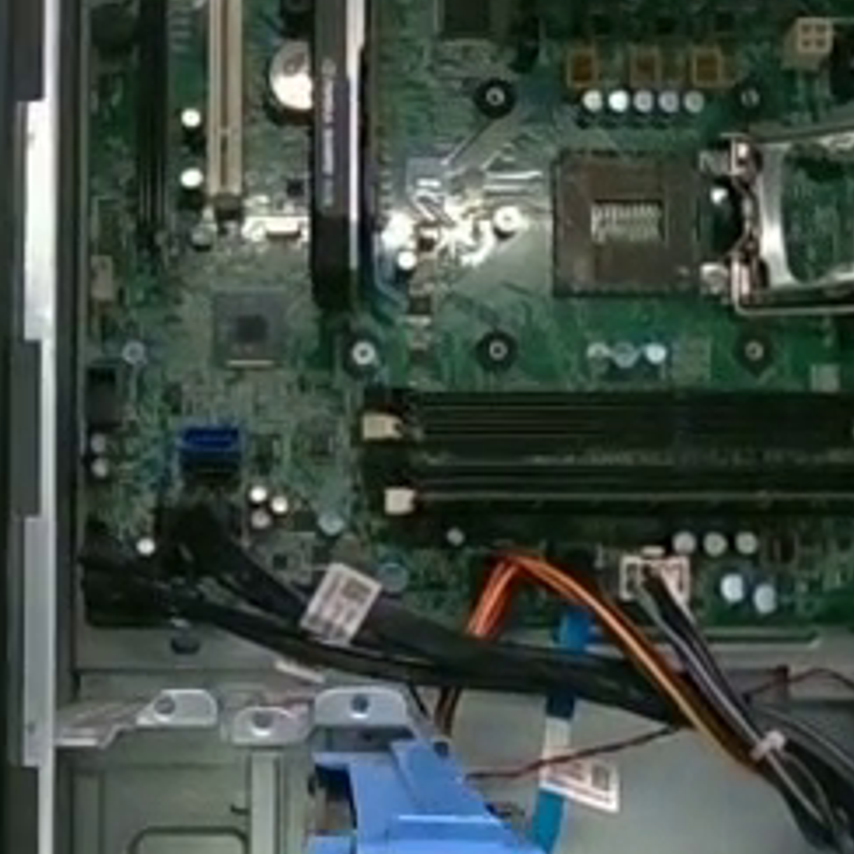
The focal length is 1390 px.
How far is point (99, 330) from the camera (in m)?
0.403
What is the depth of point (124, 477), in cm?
40.0
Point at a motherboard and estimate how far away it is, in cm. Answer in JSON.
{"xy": [425, 61], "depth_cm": 40.9}
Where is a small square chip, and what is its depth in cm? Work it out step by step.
Pixel: (628, 215)
Endpoints: (554, 225), (701, 225)
Apparent size = 701 - 554 = 147 px
Actual size ≈ 4.3 cm
Depth = focal length × actual size / apparent size = 1390 × 4.3 / 147 = 40.7 cm
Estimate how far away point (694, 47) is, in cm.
40.7
